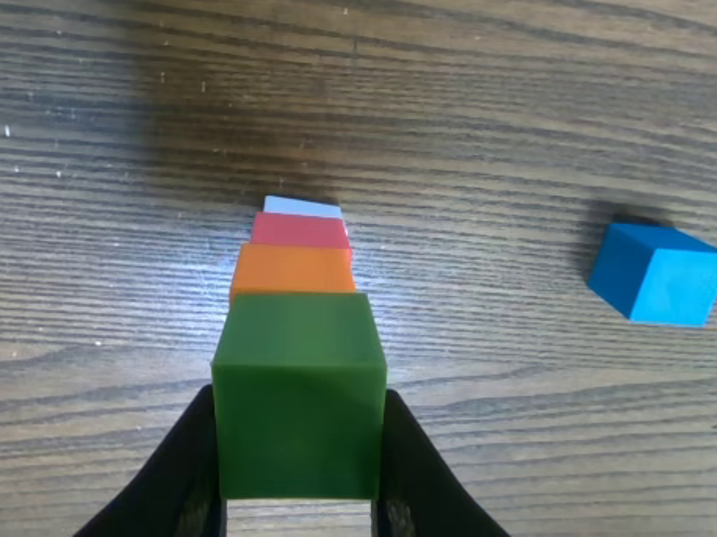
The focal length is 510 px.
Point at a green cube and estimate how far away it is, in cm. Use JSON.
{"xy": [301, 362], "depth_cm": 7.8}
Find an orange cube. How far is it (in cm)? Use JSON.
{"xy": [276, 268], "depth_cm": 11.0}
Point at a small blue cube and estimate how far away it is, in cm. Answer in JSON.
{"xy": [659, 273], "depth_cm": 16.1}
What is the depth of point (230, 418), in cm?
7.9
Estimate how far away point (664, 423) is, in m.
0.215
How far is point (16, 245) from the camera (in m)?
0.181
